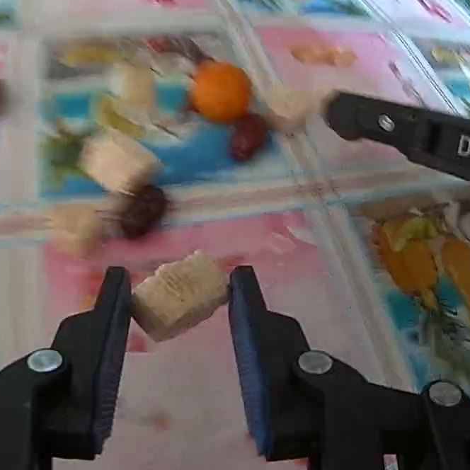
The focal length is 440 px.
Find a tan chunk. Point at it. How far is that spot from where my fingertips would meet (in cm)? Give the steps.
Where the fingertips would meet: at (175, 286), depth ~ 13.1 cm
Tan chunk: at (182, 291), depth ~ 10.8 cm
Forward = object depth - fingertip depth = 10.8 - 13.1 = -2.3 cm
Right of the fingertips ~ 0.2 cm
Down from the fingertips ~ -0.4 cm
Total distance = sqrt(forward**2 + right**2 + down**2) = sqrt((-2.3)**2 + 0.2**2 + (-0.4)**2) = 2.3 cm
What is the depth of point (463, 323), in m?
0.167
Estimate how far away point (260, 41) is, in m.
0.285
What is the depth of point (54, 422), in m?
0.066
